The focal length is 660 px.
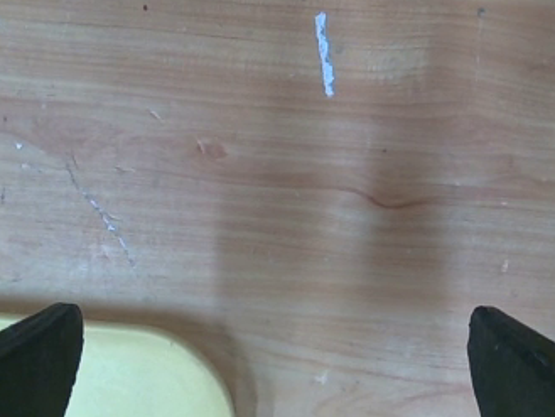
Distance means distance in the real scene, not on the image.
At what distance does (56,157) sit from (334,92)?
9.3 centimetres

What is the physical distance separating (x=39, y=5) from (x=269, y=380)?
0.143m

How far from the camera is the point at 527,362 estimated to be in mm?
111

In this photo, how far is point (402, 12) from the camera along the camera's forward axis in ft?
0.684

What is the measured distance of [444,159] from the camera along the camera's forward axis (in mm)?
212

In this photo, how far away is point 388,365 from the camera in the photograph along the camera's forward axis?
8.64 inches

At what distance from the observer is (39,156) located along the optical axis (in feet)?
0.718

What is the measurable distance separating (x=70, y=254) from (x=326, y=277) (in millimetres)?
86

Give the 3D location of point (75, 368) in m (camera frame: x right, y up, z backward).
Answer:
(-0.046, -0.037, -0.149)

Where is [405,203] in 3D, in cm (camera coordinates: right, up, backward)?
(4.2, 0.2, -21.4)

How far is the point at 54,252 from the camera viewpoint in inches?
8.73

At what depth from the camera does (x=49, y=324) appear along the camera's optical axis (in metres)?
0.134

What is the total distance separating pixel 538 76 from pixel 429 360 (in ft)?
0.326

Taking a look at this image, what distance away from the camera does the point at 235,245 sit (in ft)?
0.716

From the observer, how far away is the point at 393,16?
0.684 feet

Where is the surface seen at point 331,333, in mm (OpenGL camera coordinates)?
(18, -42, -219)

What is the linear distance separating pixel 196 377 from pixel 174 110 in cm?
8.8

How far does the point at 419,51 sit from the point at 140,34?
8.9 centimetres
